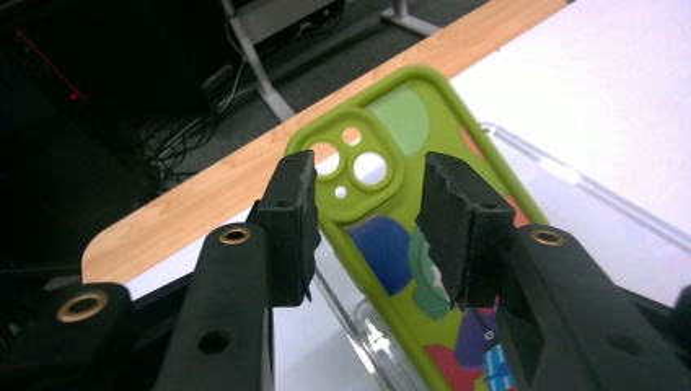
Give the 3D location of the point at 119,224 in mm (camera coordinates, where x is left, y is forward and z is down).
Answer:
(207, 322, 26)

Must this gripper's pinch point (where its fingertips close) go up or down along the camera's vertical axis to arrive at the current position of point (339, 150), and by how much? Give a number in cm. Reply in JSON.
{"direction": "up", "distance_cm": 1.9}

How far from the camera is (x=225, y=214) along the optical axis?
0.959ft

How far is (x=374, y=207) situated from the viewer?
13.3 centimetres

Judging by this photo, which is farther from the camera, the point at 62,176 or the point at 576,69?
the point at 62,176

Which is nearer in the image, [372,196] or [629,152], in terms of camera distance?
[372,196]

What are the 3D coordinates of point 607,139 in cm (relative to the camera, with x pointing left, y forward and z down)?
(-16.5, 22.2, -3.6)

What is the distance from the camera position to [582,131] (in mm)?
230

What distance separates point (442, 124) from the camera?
14.2 cm

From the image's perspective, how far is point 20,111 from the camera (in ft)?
3.17

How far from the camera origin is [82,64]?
1.33 meters

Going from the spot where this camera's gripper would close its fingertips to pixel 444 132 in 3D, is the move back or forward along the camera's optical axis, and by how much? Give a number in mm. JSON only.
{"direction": "forward", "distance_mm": 30}

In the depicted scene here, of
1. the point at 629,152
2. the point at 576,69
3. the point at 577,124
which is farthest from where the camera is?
the point at 576,69

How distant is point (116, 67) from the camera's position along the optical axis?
1345 millimetres

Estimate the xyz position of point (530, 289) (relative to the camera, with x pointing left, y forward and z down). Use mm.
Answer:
(-34, 66, 17)

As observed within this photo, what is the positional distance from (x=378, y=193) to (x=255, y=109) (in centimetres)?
160.6

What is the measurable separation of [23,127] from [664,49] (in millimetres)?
1358

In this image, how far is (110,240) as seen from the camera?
1.016 ft

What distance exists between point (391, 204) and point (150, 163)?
169.3 cm

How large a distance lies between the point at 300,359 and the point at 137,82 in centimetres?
154.8

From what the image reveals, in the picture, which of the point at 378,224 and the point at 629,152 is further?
the point at 629,152

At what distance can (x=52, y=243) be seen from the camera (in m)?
1.19

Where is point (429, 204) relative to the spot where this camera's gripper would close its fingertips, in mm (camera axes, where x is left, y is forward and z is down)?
(-15, -6, 1)

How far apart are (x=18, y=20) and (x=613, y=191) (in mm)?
955

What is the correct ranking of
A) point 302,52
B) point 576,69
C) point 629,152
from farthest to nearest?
1. point 302,52
2. point 576,69
3. point 629,152

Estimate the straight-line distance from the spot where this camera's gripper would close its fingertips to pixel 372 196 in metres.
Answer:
0.02

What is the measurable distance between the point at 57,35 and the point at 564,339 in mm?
1705
